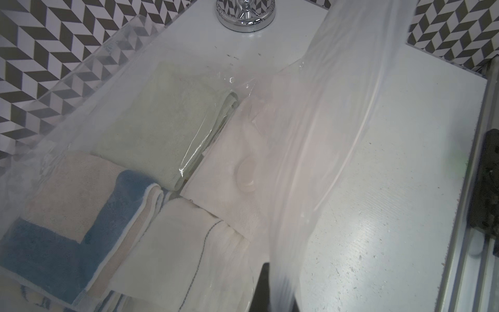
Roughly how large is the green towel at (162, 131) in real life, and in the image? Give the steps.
Physical size ≈ 21.9 cm
Opposite edges: (135, 170), (202, 75)
Apparent size = √((202 − 135)² + (170 − 75)²) = 116 px
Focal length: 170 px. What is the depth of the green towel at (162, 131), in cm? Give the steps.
Depth = focal length × physical size ÷ apparent size = 170 × 21.9 ÷ 116 = 32.1 cm
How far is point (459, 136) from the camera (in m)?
0.33
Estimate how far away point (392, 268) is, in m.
0.26
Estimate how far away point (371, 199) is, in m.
0.29
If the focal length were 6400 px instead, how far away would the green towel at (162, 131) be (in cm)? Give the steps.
Depth = focal length × physical size ÷ apparent size = 6400 × 21.9 ÷ 116 = 1208.3 cm
